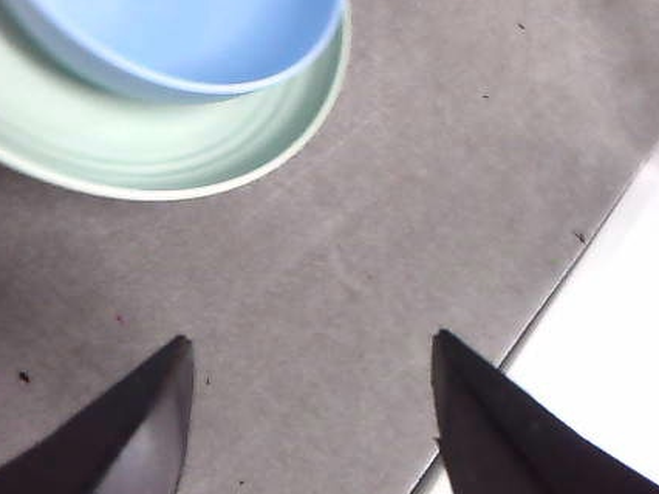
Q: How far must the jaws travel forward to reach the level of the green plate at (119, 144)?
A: 20.1 cm.
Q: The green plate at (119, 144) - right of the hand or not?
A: No.
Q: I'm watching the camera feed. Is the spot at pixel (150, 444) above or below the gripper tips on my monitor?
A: Below.
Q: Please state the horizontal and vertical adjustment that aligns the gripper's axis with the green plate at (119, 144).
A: 9.0 cm to the left, 2.4 cm down.
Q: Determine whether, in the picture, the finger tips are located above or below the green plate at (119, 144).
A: Below.
